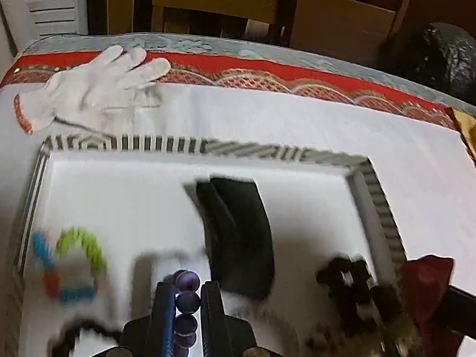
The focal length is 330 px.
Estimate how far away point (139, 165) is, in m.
0.314
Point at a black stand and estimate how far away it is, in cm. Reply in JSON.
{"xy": [238, 239], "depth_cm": 25.8}
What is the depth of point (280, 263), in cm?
28.2
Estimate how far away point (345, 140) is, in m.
0.384
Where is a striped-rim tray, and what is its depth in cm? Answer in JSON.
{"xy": [378, 201], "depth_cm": 30.1}
